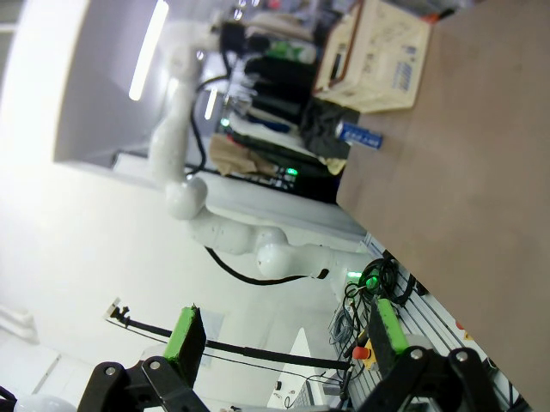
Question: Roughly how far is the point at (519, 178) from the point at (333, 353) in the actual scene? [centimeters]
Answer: 89.9 centimeters

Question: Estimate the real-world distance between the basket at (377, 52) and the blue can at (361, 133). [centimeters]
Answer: 22.9 centimeters

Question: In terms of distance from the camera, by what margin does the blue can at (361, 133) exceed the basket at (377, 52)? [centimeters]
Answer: 16.0 centimeters

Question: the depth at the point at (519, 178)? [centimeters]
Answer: 35.4 centimeters

